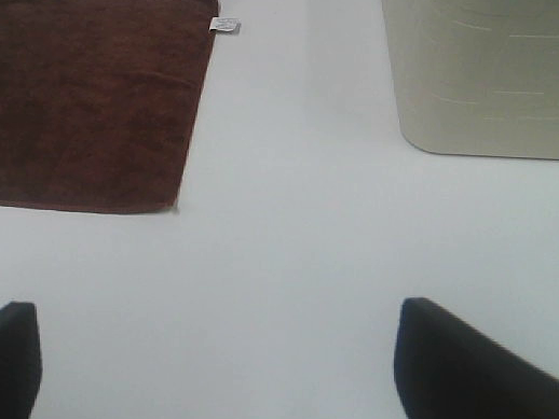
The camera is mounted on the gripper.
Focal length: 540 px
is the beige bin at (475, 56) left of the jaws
Nope
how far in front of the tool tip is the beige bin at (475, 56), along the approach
11.4 inches
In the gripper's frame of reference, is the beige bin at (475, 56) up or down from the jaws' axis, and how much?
Up: 1.2 inches
